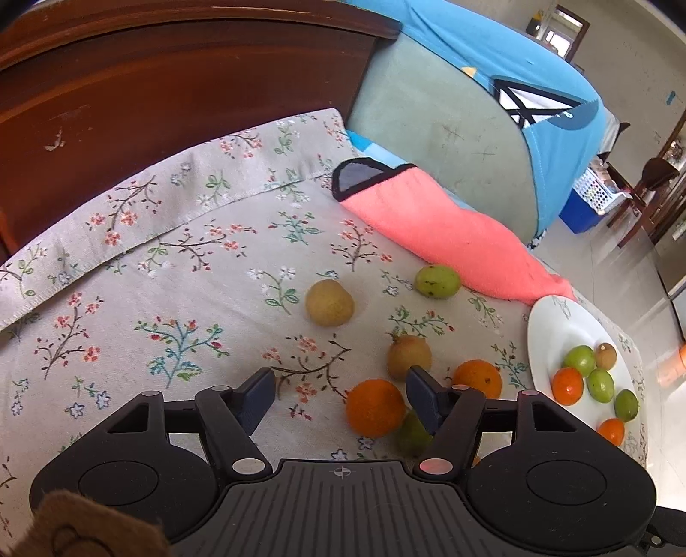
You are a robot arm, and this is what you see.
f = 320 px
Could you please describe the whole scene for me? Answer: A black two-fingered gripper reaches over a pale cloth with a floral pattern, where several small round orange, green and yellow-brown items are scattered. A white plate on the right holds more of them, and a coral-pink cloth item with a dark end lies nearby. There is dark reddish-brown wood at the upper left, and a room with a shiny tiled floor in the background.
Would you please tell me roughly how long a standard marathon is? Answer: A standard marathon is about 42.2 kilometres long.
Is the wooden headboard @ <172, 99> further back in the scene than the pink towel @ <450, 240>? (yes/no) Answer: No
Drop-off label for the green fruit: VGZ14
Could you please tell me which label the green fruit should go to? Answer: Label VGZ14
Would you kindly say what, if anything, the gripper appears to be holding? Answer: Nothing, as far as I can see
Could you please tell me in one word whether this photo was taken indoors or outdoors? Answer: Indoors
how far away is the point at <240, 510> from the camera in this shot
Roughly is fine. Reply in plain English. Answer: The depth of the point at <240, 510> is 2 inches.
